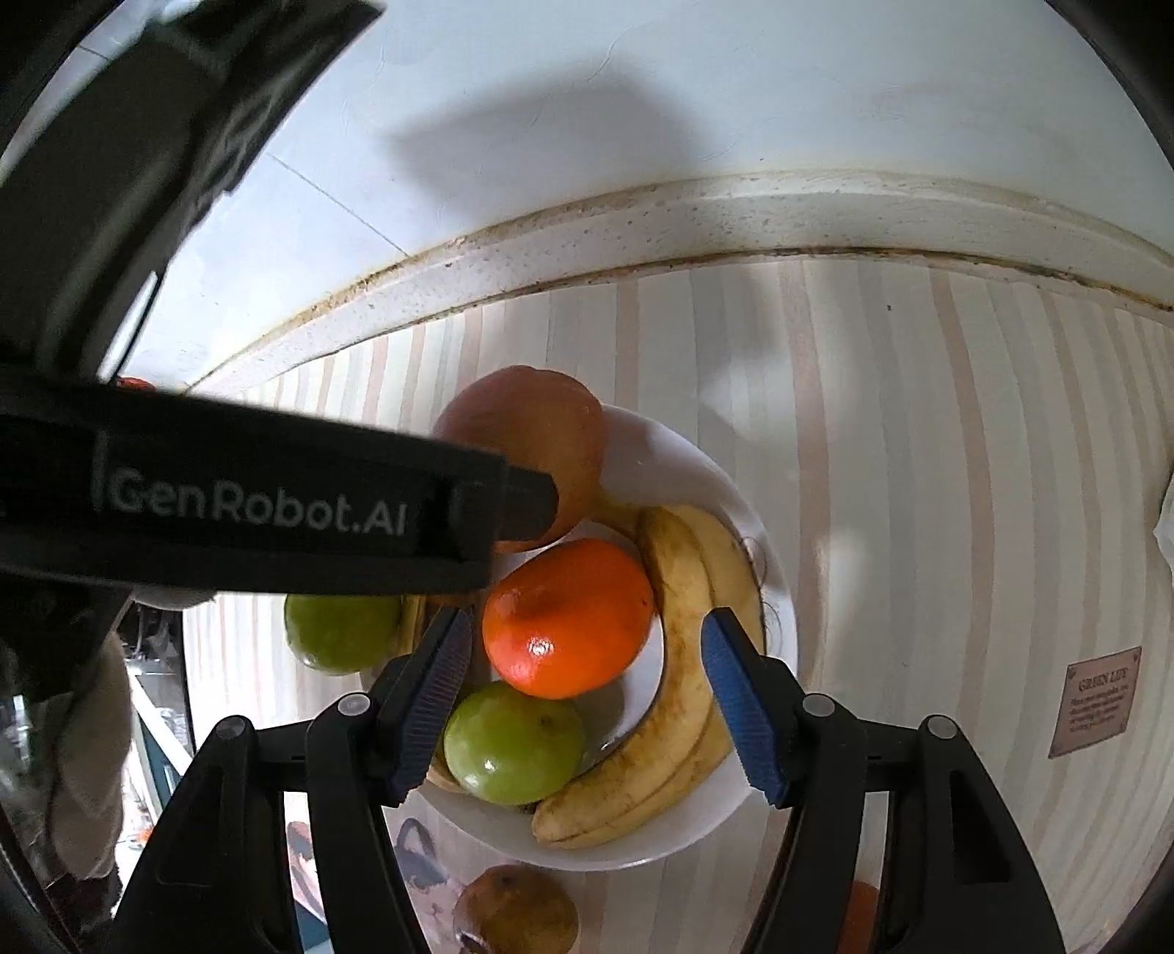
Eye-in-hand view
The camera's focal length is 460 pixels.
Query: To grab the brownish fruit located at <540, 419> from the side while staying clear of the green apple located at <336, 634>, approach from its left or right side, camera's view?
Result: Right.
Query: Seen from the reverse side of a transparent slide of this photo, which side of the orange located at <564, 624> is the green apple on: right or left?
Result: Right.
